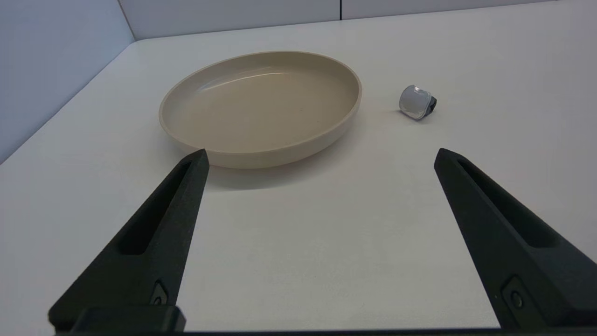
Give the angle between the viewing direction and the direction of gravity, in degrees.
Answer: 49
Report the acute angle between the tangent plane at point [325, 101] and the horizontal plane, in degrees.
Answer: 11
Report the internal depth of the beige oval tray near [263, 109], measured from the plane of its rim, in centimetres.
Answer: 3
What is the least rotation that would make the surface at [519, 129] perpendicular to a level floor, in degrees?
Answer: 90
